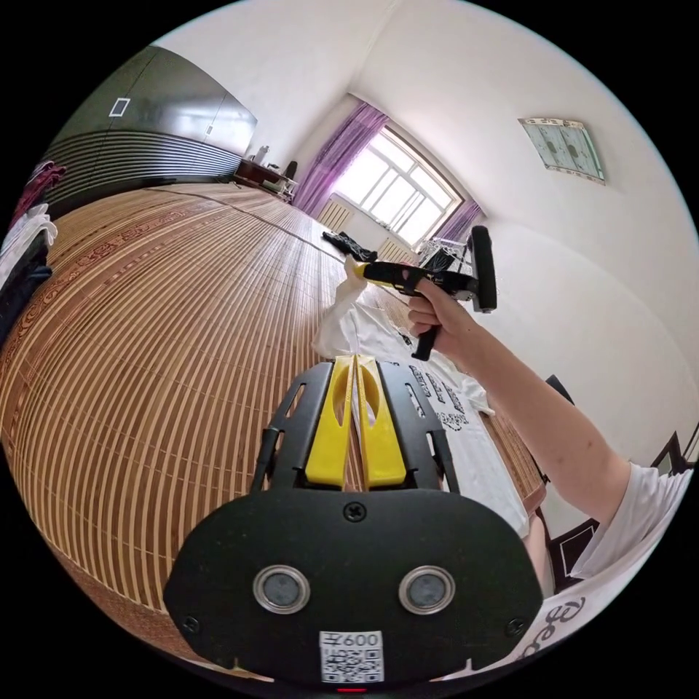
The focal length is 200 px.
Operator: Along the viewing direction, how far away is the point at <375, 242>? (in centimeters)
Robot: 598.4 cm or so.
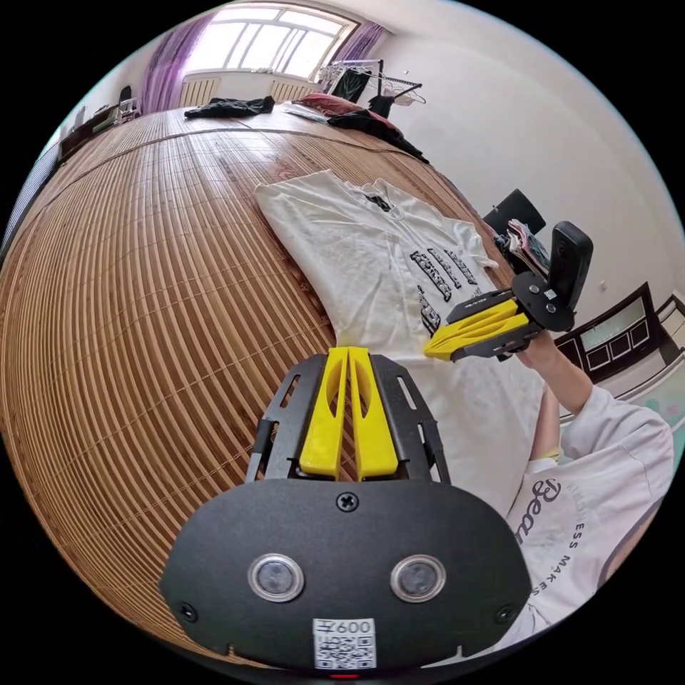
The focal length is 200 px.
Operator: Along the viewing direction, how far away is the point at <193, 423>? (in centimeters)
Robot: 20.1 cm or so.
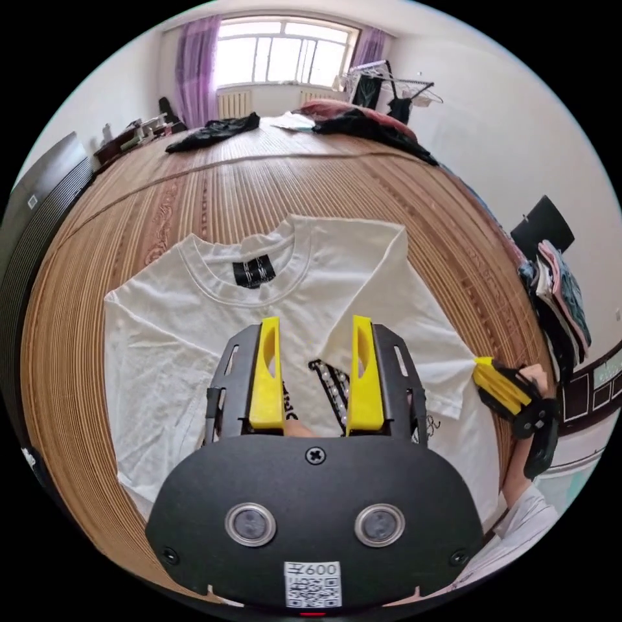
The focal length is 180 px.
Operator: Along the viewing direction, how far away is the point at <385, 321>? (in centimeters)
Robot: 40.9 cm or so.
